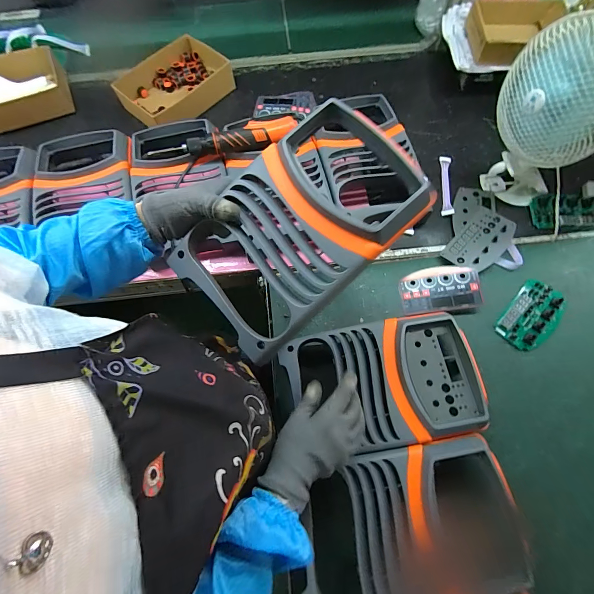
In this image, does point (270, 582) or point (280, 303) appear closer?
point (270, 582)

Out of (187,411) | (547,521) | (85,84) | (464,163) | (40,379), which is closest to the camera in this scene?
(40,379)

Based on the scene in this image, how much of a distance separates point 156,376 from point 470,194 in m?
0.745

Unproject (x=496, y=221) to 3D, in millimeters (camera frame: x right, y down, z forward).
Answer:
(416, -157, 655)

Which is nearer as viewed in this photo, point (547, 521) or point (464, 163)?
point (547, 521)

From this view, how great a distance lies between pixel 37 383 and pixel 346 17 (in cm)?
128.1

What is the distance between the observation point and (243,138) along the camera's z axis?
0.644 m

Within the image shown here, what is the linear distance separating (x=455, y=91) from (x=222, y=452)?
1007mm

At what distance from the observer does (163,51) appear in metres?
0.845

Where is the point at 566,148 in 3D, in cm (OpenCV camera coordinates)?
(46.8, -25.7, 54.6)

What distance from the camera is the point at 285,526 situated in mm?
323

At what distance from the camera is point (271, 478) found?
0.351m

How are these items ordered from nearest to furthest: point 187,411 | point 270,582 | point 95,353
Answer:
point 95,353 < point 187,411 < point 270,582

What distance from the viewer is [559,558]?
46.8cm

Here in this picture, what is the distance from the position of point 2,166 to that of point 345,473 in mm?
976

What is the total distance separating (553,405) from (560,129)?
472 mm

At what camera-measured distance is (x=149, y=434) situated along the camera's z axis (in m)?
0.217

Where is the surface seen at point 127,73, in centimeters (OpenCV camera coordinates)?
(-44.8, -58.8, 83.4)

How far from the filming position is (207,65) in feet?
2.856

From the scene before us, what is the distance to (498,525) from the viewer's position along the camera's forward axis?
0.451 metres

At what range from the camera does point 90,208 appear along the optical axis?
1.280 feet

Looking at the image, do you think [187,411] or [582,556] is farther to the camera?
[582,556]

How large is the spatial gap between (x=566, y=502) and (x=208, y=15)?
153.8 centimetres
